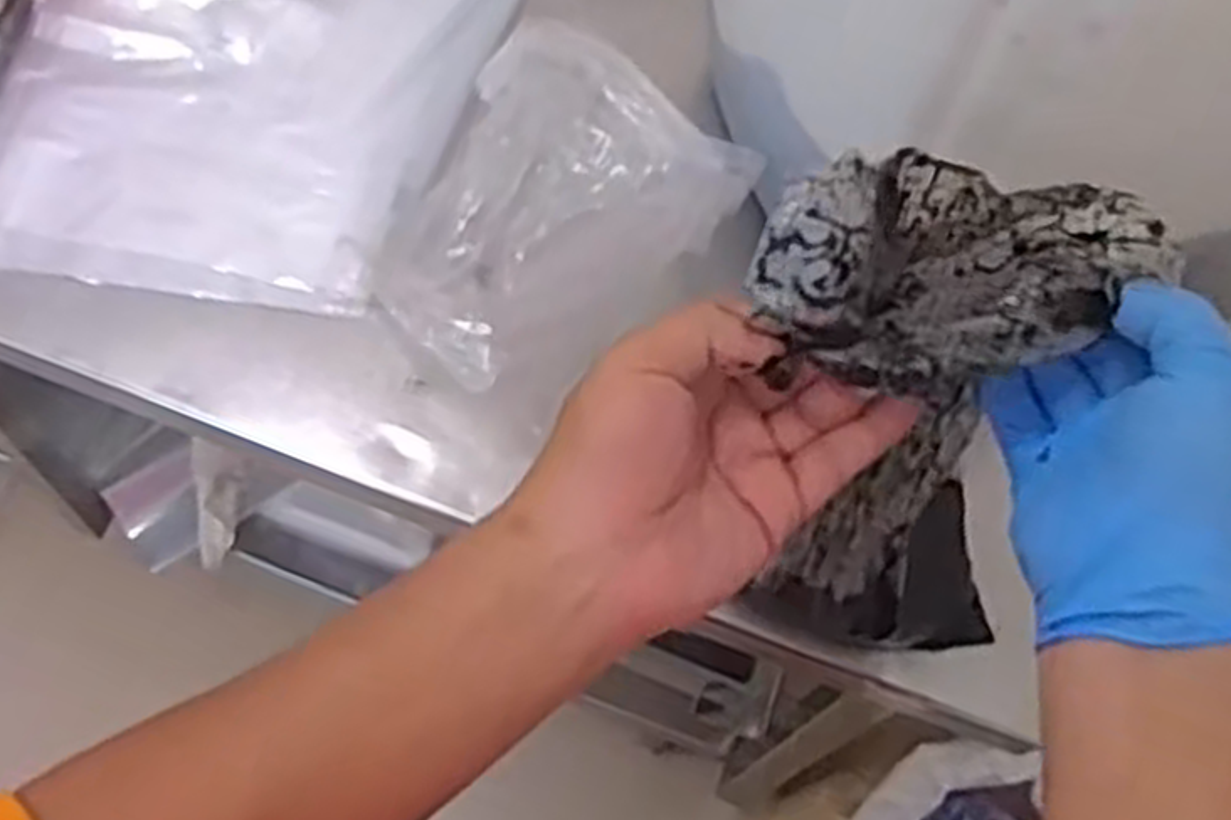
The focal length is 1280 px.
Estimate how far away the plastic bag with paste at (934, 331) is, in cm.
53.3
